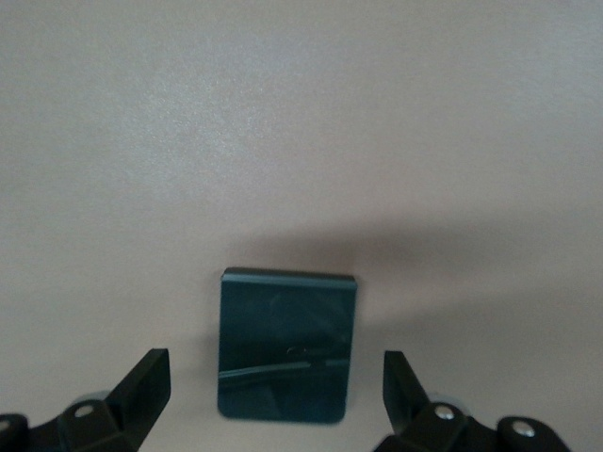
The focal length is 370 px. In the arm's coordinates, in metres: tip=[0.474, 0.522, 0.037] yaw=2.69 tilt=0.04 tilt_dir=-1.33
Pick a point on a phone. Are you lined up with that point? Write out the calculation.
Phone: at (286, 345)
Spot straight below the gripper: (284, 334)
Gap right in the picture ≈ 0.002 m
Gap up in the picture ≈ -0.006 m
Picture right, in the arm's axes = (cos(yaw), sin(yaw)) = (cos(2.69), sin(2.69)) = (-0.900, 0.436)
Picture up, in the arm's axes = (-sin(yaw), cos(yaw)) = (-0.436, -0.900)
Move = gap right × picture right + gap up × picture up = 0.002 × (-0.900, 0.436) + (-0.006) × (-0.436, -0.900) = (0.001, 0.006) m
Goal = tip + move = (0.474, 0.522) + (0.001, 0.006) = (0.475, 0.528) m
Length of the move = √(0.001² + 0.006²) = 0.006 m
Lined up (within 0.02 m)? 0.006 < 0.02, so yes
